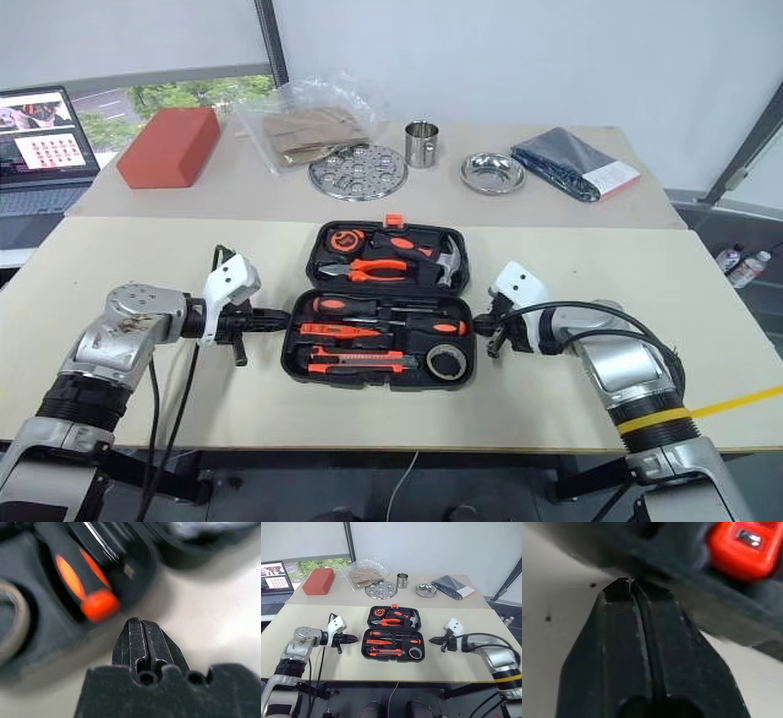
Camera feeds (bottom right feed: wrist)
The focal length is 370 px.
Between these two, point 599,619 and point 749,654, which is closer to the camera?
point 599,619

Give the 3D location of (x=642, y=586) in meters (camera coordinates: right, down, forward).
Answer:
(-0.003, -0.009, 0.095)

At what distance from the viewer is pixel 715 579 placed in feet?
0.32

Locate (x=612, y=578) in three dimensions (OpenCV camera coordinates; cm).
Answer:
(-1.1, -1.2, 10.5)

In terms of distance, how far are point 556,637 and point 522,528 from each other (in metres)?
0.03

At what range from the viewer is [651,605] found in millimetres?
85

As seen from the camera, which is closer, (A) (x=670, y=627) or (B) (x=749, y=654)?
(A) (x=670, y=627)

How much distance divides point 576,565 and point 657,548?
0.085 ft

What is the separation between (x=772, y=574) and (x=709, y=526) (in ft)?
0.06

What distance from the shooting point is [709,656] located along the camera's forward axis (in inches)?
2.92

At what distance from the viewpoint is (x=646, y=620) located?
80mm

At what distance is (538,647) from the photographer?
9.6cm

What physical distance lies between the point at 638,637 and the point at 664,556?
0.02 metres

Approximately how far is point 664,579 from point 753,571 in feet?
0.07

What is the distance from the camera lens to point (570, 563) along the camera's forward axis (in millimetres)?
103

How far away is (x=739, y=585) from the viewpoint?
0.320 feet

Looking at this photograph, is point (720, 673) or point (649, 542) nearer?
point (720, 673)

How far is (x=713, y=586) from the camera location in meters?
0.09

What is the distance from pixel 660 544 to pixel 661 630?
0.03 metres

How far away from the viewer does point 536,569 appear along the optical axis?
0.331 ft

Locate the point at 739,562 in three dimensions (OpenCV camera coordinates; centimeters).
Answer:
(2.1, -1.4, 9.3)
